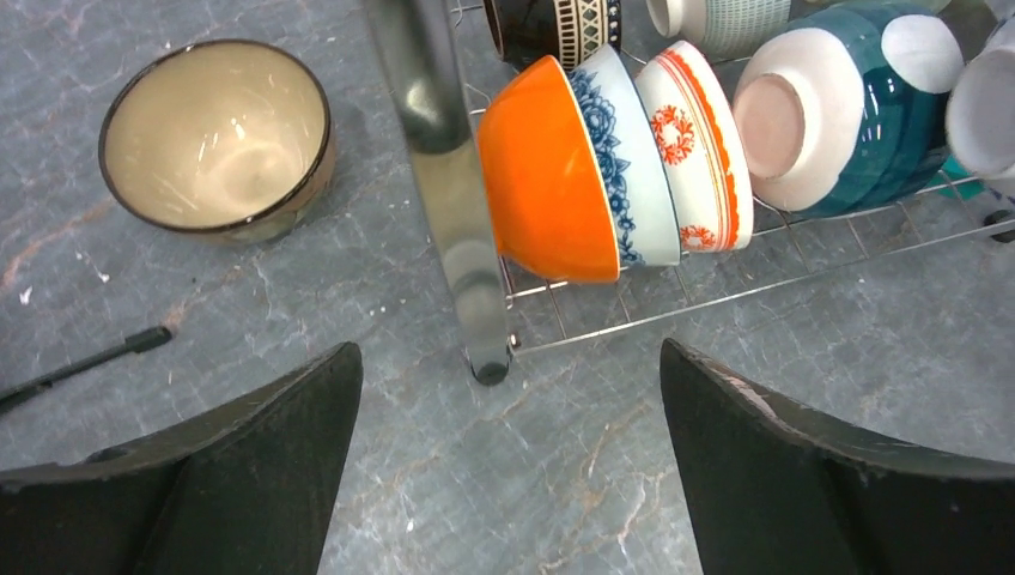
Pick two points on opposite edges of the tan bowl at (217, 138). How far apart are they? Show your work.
Real span ≈ 13.4 cm
Edges: (108, 111), (334, 164)
Apparent span = √((334 − 108)² + (164 − 111)²) = 232 px
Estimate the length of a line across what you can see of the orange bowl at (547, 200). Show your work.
Real span ≈ 9.9 cm
Edges: (522, 72), (563, 279)
Apparent span = √((563 − 522)² + (279 − 72)²) = 211 px
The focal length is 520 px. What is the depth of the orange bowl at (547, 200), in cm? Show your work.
Depth = focal length × real span / apparent span = 520 × 9.9 / 211 = 24.4 cm
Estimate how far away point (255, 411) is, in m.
0.093
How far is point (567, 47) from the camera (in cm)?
27.9
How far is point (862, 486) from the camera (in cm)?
6.2
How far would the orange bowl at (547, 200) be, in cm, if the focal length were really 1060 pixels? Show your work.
Depth = focal length × real span / apparent span = 1060 × 9.9 / 211 = 49.7 cm
